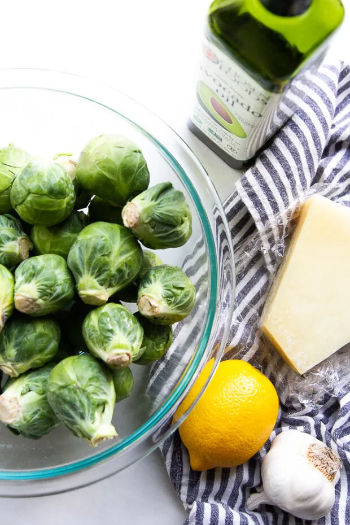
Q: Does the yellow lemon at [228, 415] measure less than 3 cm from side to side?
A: No
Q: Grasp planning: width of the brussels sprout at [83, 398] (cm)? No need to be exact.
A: 4 cm
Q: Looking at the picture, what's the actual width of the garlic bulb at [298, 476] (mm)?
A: 54 mm
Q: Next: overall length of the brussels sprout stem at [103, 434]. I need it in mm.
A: 17 mm
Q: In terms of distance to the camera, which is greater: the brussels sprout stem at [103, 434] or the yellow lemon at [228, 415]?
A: The yellow lemon
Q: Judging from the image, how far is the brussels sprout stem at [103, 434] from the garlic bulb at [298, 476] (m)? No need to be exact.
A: 0.18 m
